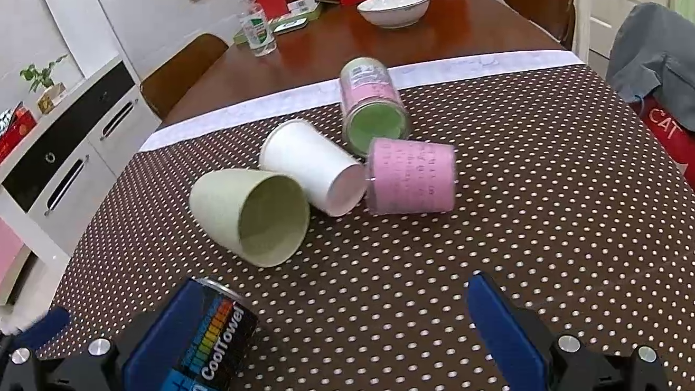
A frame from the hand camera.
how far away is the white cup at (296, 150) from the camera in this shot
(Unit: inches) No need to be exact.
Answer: Around 12 in.
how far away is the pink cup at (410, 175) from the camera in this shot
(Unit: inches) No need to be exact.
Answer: Around 10 in.
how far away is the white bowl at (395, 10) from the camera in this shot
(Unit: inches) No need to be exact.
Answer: Around 24 in.
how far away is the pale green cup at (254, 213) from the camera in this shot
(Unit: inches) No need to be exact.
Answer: Around 12 in.
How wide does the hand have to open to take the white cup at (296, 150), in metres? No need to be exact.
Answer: Around 0.05 m.
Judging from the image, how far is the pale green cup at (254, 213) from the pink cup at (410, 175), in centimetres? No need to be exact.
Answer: Around 14 cm.
